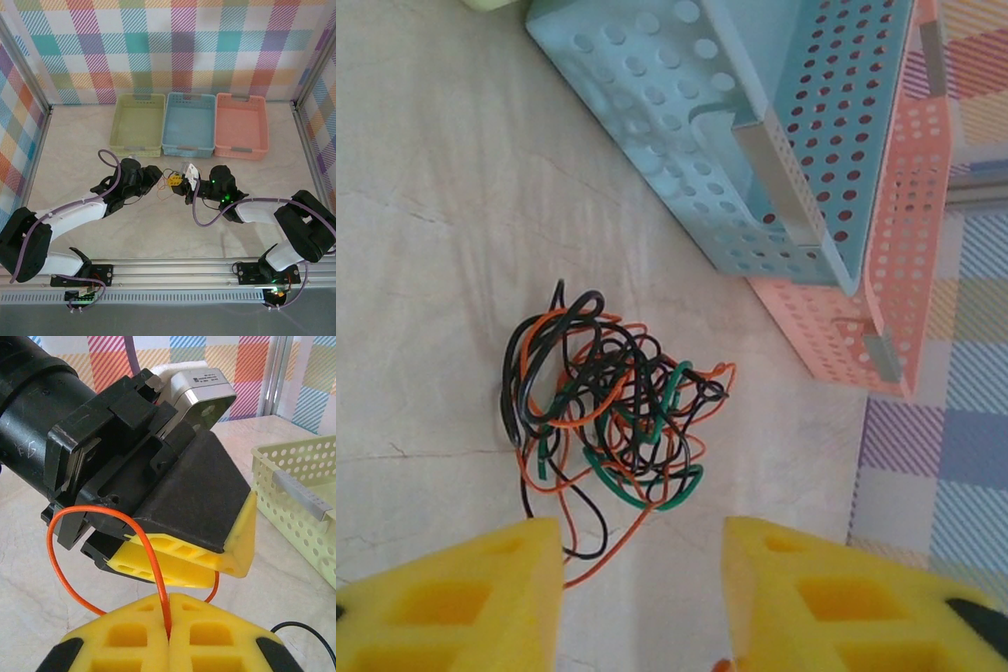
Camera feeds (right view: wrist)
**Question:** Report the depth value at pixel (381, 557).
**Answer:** Its depth is about 17 cm.

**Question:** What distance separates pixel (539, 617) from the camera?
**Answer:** Its depth is about 7 cm.

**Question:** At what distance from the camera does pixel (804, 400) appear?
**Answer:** I'd estimate 49 cm.

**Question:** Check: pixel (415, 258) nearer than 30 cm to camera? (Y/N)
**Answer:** Y

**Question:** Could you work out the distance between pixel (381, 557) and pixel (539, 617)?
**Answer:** My estimate is 13 cm.

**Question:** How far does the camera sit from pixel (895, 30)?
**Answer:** 38 cm from the camera.

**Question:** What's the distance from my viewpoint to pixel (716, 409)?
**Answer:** The camera is 33 cm from pixel (716, 409).

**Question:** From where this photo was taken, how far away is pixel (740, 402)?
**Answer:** Around 38 cm.

